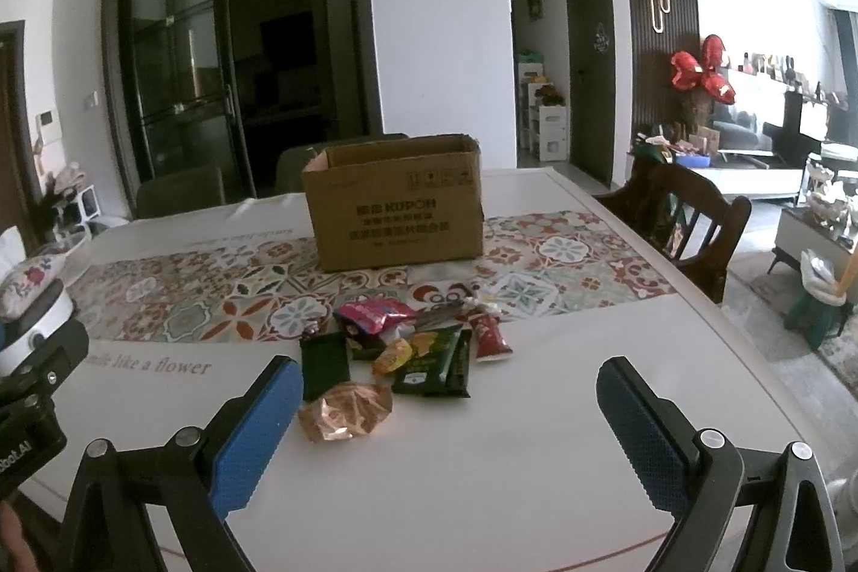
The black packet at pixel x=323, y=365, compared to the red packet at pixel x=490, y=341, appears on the left side in the image.
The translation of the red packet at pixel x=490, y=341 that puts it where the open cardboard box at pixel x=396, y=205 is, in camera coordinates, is 11 cm to the left, 14 cm up and 13 cm forward.
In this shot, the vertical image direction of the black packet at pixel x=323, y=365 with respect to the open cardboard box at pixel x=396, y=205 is down.
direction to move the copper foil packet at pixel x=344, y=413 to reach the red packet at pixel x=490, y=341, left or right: right
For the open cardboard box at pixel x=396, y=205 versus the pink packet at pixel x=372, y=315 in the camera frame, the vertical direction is up.
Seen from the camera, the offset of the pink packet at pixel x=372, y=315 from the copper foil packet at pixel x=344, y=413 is 0 cm to the right, 6 cm up and 12 cm forward.
